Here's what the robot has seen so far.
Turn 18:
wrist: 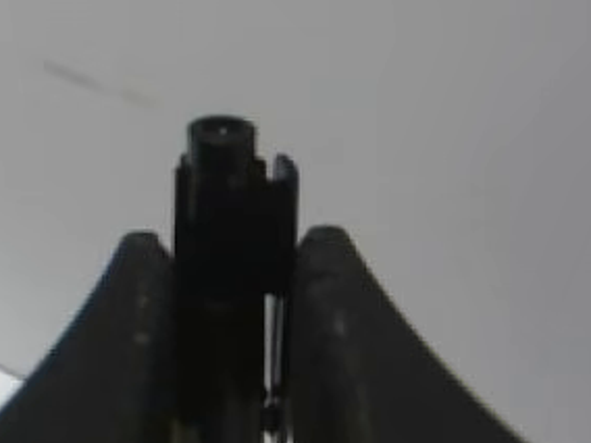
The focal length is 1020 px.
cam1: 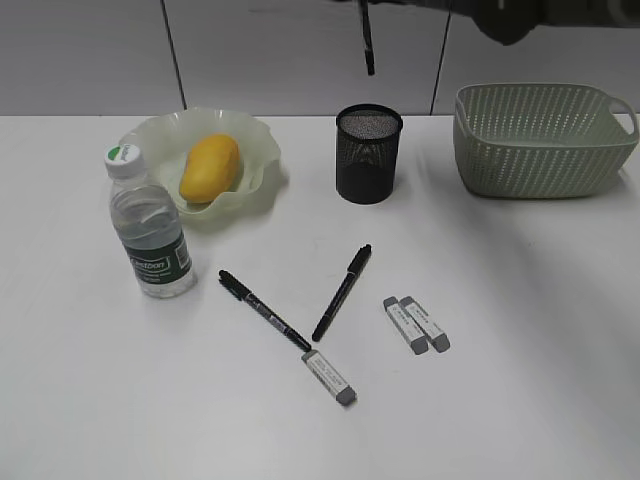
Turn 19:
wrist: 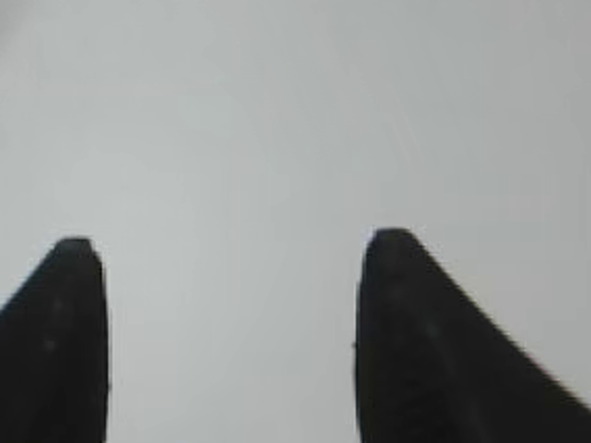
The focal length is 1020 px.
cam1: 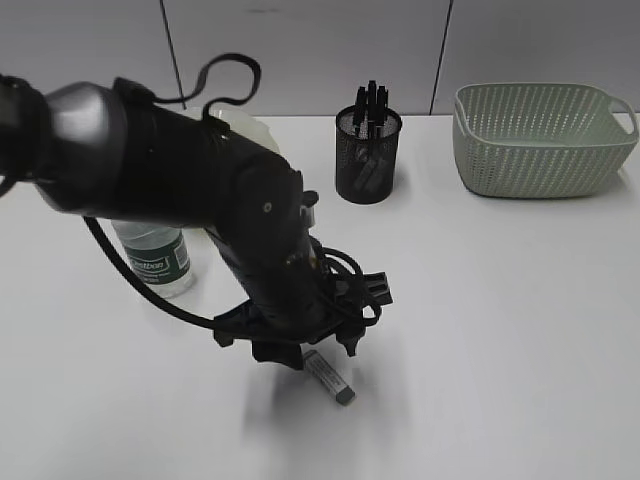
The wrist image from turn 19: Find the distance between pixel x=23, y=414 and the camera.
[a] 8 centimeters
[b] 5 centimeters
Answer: [a] 8 centimeters
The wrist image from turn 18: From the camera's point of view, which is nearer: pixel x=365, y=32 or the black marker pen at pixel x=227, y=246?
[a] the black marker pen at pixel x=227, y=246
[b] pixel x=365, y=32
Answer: [a] the black marker pen at pixel x=227, y=246
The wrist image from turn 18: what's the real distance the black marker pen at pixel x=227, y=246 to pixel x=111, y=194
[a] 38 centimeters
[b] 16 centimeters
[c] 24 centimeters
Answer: [c] 24 centimeters
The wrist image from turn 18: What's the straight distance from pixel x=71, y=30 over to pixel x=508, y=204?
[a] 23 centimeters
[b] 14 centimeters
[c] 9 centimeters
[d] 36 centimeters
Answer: [b] 14 centimeters
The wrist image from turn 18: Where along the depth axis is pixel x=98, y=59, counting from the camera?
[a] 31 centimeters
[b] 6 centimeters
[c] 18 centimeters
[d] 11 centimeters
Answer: [a] 31 centimeters
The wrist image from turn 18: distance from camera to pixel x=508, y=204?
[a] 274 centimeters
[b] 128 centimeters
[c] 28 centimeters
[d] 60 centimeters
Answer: [c] 28 centimeters
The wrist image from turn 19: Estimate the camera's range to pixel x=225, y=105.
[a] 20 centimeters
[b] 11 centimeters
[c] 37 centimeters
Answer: [c] 37 centimeters
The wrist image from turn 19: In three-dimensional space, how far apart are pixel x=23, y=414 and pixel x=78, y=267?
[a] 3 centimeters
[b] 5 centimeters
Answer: [a] 3 centimeters
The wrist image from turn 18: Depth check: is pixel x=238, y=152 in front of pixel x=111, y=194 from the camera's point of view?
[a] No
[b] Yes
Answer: [b] Yes
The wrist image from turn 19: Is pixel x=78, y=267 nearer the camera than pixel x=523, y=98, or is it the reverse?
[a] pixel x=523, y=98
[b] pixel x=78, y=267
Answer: [b] pixel x=78, y=267
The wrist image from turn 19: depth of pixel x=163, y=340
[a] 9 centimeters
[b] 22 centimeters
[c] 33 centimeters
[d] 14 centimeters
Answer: [c] 33 centimeters
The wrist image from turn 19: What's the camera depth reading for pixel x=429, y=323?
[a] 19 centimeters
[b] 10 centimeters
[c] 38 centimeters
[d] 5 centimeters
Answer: [b] 10 centimeters
